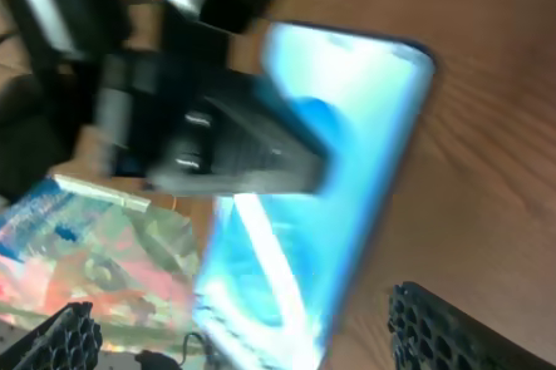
Question: With a tolerance of 1.7 inches, is the gripper pointed at the phone? Reply YES or NO.
Answer: NO

Question: What is the forward (approach-axis) distance from the jaw tips to the phone?
Answer: 3.2 inches

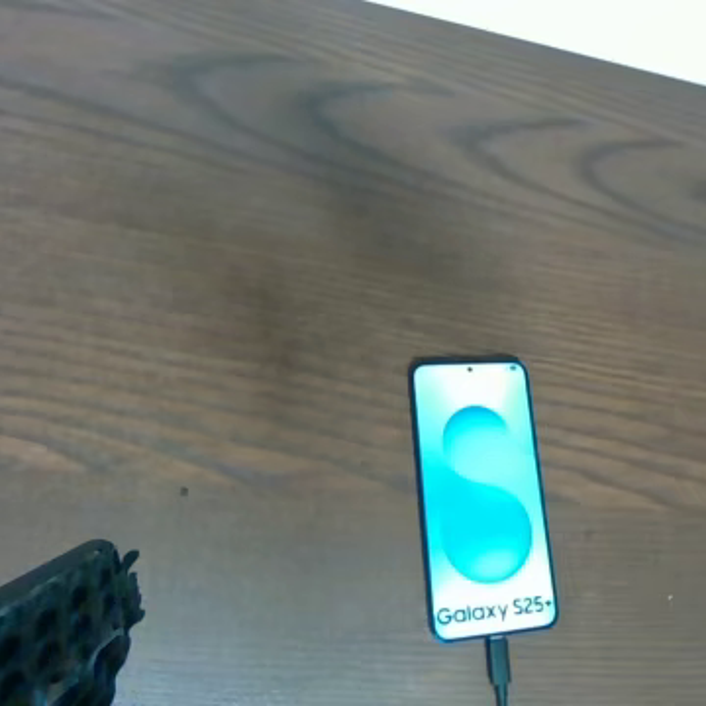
Question: What is the forward (approach-axis) distance from the jaw tips to the phone?
Answer: 9.3 inches

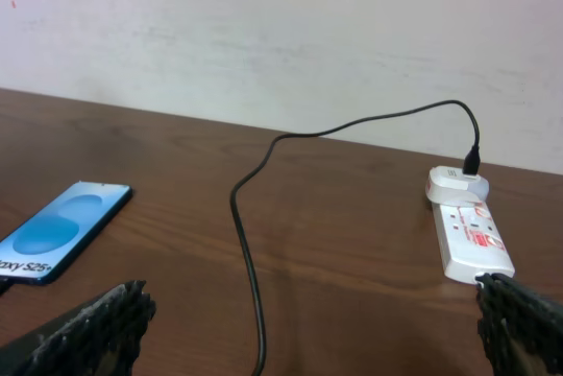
Question: What is the forward (approach-axis) distance from the jaw tips to the phone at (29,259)?
Answer: 7.0 inches

